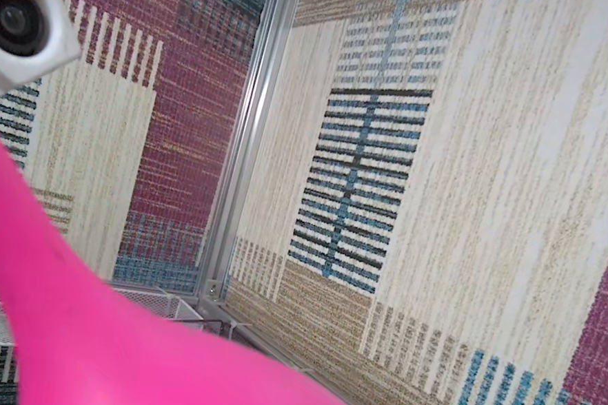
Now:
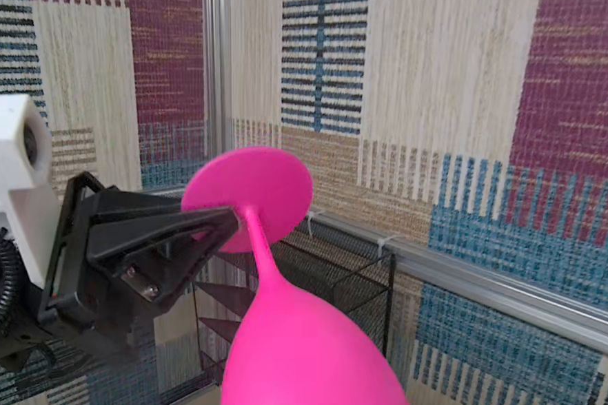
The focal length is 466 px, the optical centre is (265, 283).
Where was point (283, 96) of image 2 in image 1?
[296, 228]
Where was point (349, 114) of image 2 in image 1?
[367, 268]
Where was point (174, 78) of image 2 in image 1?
[184, 176]
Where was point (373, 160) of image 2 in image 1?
[384, 329]
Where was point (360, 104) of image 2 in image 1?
[381, 260]
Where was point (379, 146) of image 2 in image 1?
[394, 314]
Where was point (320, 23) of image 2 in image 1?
[355, 164]
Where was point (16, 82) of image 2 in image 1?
[0, 121]
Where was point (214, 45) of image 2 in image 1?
[237, 158]
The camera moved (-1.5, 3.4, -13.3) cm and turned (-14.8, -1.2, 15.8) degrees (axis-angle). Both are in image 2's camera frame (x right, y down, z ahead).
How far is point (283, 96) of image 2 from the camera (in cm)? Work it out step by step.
Match in image 1: (296, 228)
Lens distortion: small, but non-square pixels can throw off triangulation
Depth ≈ 72.7 cm
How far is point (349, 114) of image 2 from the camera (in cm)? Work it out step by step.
Match in image 1: (367, 268)
Lens distortion: small, but non-square pixels can throw off triangulation
Depth ≈ 64.5 cm
